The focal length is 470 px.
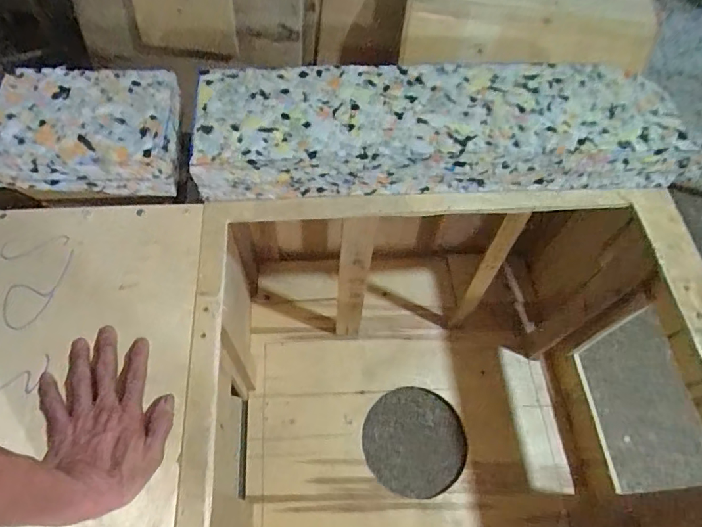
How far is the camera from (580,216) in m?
0.94

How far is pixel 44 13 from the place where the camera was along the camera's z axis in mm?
1369

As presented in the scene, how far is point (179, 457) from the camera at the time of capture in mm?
475

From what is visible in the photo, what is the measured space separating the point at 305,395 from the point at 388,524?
0.920ft

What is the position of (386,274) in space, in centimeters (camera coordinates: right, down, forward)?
(8.3, 2.6, 111.6)

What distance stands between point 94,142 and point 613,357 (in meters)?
1.14

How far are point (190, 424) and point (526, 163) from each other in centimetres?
51.5

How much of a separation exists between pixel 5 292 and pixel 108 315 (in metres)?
0.12

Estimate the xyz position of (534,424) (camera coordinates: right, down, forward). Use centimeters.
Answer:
(37.7, 33.1, 96.2)

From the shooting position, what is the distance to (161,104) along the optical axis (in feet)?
2.02

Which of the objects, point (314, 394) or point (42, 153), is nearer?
point (42, 153)

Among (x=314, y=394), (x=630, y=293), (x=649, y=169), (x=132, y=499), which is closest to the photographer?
(x=132, y=499)

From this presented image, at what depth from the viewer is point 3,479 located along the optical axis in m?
0.33

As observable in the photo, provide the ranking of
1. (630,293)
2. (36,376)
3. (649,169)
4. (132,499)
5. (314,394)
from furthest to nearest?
(314,394)
(630,293)
(649,169)
(36,376)
(132,499)

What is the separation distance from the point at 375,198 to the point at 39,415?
46.5 cm

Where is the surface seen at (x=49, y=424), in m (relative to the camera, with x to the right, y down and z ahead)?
(-0.301, 0.160, 0.467)

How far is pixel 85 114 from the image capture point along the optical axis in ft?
1.94

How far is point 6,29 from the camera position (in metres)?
1.44

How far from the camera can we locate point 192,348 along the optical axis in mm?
529

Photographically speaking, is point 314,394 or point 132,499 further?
point 314,394

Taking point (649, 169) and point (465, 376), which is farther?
point (465, 376)

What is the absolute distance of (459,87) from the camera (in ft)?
2.15

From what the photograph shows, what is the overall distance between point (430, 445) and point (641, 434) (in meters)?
0.45
